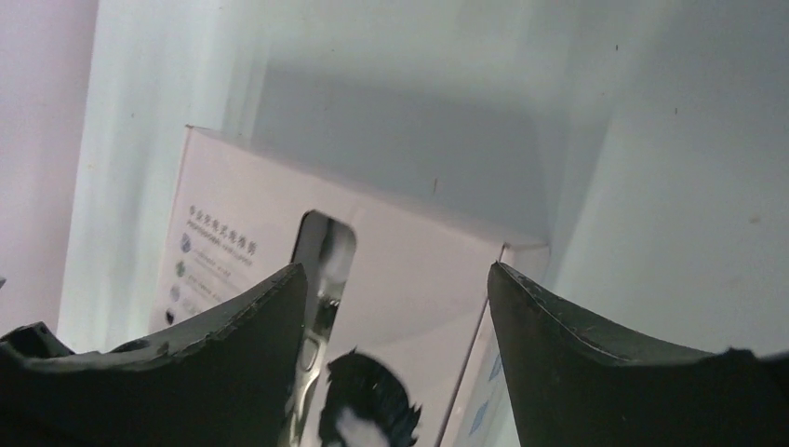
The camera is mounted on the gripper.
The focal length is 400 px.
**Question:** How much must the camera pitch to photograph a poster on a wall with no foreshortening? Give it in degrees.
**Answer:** 55

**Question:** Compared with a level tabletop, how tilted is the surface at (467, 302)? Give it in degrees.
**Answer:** 3

